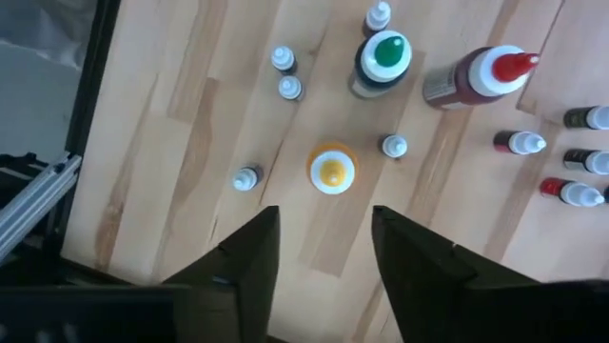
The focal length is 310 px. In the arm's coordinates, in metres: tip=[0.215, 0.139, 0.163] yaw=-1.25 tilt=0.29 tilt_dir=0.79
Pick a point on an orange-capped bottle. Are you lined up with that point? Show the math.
Orange-capped bottle: at (330, 171)
Spot straight below the gripper: (337, 188)
Offset right in the image ≈ -0.004 m
Offset up in the image ≈ 0.011 m
Image right, in the arm's axes = (cos(yaw), sin(yaw)) = (cos(-1.25), sin(-1.25)) = (0.315, -0.949)
Image up, in the arm's axes = (-sin(yaw), cos(yaw)) = (0.949, 0.315)
Move = offset right × image right + offset up × image up = -0.004 × (0.315, -0.949) + 0.011 × (0.949, 0.315) = (0.009, 0.007) m
New position = tip + move = (0.215, 0.139) + (0.009, 0.007) = (0.224, 0.146) m
Distance to move = √(0.009² + 0.007²) = 0.011 m
Lined up (within 0.02 m)? 0.011 < 0.02, so yes
